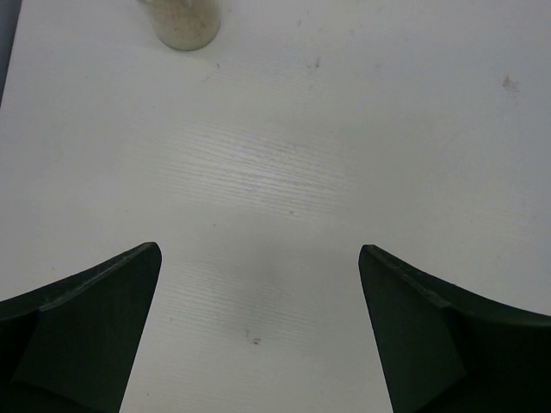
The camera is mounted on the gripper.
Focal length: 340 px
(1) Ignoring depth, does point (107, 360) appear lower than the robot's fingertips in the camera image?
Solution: Yes.
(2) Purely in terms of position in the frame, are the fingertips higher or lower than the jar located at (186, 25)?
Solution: Lower.
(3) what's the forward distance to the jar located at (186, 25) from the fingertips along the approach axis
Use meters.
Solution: Approx. 0.217 meters.
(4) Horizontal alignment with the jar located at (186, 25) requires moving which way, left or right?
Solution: Left.
